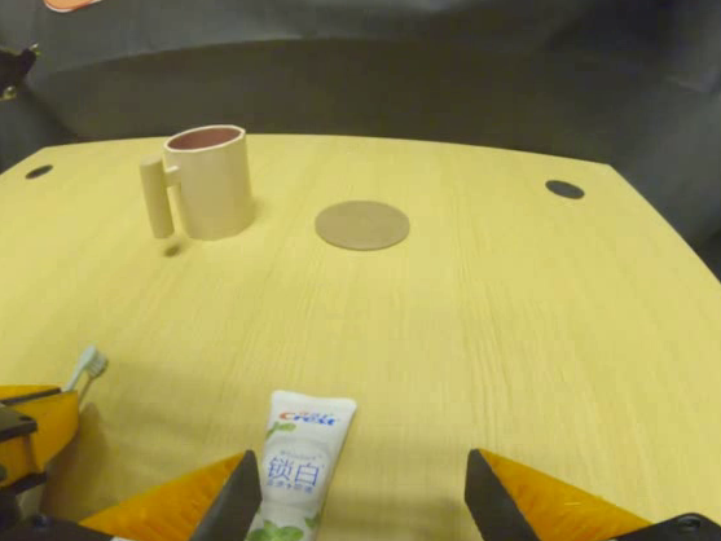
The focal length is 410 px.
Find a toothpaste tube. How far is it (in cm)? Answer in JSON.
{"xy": [291, 527], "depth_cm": 15.2}
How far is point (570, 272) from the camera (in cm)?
34.1
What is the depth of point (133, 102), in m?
0.58
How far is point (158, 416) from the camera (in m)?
0.21
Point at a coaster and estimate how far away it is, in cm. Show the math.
Pixel: (363, 224)
Edges: (315, 226), (409, 226)
Apparent size = 409 - 315 = 94 px
Actual size ≈ 8.9 cm
Distance from the camera = focal length × actual size / apparent size = 410 × 8.9 / 94 = 38.8 cm
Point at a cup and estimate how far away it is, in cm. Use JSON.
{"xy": [207, 180], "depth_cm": 32.6}
